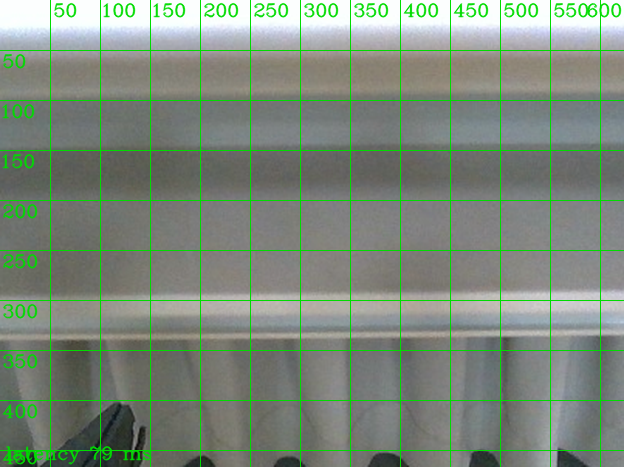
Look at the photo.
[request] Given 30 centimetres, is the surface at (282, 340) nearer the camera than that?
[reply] No
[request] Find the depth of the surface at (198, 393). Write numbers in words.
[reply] Seventy-three centimetres
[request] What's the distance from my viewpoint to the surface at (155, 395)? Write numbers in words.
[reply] Seventy-two centimetres
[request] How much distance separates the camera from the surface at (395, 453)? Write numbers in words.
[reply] Seventy-six centimetres
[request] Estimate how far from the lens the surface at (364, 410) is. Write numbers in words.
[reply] Seventy-four centimetres
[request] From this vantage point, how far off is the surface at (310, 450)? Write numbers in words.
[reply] Seventy-five centimetres
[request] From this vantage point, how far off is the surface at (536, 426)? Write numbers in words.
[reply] Seventy-two centimetres
